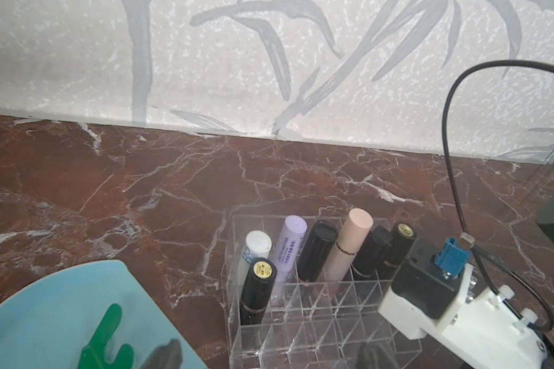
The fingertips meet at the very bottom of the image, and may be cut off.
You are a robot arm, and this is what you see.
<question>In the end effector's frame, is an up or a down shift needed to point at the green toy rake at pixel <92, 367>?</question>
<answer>down</answer>
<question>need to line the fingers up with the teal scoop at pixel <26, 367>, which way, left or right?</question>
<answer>left</answer>
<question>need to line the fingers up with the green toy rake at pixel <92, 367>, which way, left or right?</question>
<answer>left</answer>
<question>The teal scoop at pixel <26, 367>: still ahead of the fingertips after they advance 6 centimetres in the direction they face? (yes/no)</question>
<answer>yes</answer>
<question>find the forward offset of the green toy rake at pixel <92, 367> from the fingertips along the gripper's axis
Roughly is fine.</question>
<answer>around 9 centimetres</answer>
